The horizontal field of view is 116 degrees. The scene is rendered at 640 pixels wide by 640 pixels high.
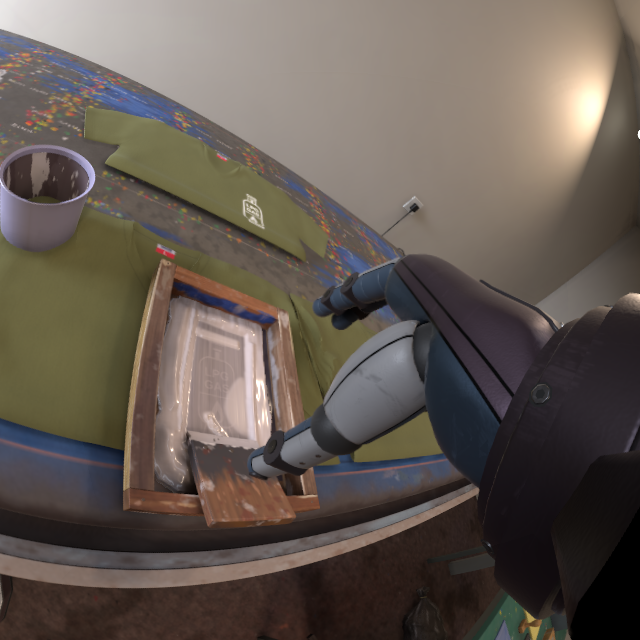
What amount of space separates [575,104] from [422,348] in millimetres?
1997

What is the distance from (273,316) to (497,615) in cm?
102.2

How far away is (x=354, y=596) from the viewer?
1.11m

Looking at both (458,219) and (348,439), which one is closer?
(348,439)

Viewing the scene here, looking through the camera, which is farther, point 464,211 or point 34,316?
point 464,211

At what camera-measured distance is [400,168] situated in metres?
1.29

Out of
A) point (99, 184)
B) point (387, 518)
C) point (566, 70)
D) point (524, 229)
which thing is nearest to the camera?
point (99, 184)

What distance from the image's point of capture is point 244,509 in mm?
244

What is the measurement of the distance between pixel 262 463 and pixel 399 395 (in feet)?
0.22

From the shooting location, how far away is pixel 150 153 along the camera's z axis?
52.8 centimetres

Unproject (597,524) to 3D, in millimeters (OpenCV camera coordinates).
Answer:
(18, 14, 12)

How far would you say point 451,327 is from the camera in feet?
0.22

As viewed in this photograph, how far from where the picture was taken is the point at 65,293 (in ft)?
0.91

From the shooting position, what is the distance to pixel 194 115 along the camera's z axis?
31.76 inches

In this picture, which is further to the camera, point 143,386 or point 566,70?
point 566,70

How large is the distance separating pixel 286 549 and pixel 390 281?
40.1 cm

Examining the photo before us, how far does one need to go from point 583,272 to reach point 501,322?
3401mm

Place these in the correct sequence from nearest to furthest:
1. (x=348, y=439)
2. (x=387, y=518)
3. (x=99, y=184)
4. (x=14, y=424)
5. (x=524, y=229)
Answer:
(x=348, y=439), (x=14, y=424), (x=99, y=184), (x=387, y=518), (x=524, y=229)

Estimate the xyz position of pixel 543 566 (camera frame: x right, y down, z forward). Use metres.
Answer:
(0.029, 0.032, 0.024)

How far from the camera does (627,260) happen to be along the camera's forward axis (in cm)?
194.2

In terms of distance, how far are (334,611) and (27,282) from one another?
1602 mm

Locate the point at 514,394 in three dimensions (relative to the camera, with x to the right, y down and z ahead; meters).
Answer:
(0.033, 0.013, 0.045)

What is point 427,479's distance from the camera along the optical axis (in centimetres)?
58.1
